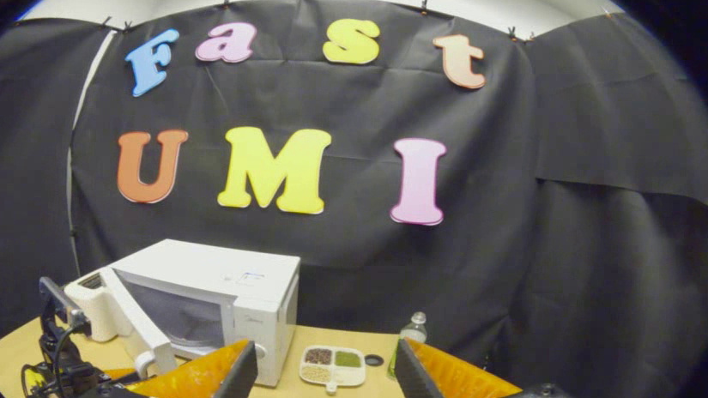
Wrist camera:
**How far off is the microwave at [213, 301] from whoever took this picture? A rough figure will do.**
It's about 42cm away.

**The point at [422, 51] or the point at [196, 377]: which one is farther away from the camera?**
It's the point at [422, 51].

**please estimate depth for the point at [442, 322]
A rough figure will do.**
It's about 85cm away.

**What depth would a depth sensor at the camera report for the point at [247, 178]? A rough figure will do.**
Estimated at 86cm.

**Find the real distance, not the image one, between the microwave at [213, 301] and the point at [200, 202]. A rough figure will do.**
Close to 52cm.

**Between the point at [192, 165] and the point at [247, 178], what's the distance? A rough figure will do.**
Around 21cm, point to point.

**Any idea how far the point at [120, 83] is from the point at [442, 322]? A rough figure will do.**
I get 170cm.

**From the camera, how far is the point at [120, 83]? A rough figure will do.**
76cm, roughly.

